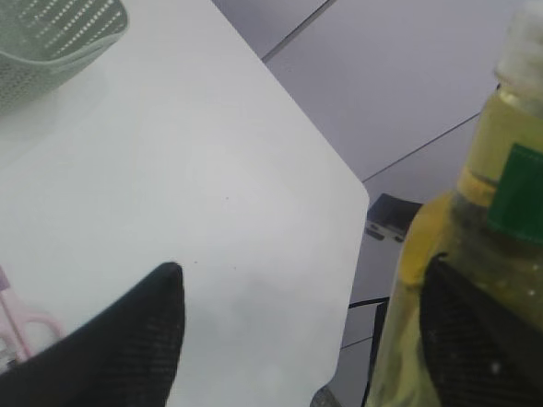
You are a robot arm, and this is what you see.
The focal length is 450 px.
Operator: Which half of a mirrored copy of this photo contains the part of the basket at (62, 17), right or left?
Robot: right
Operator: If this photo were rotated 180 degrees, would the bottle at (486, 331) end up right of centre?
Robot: no
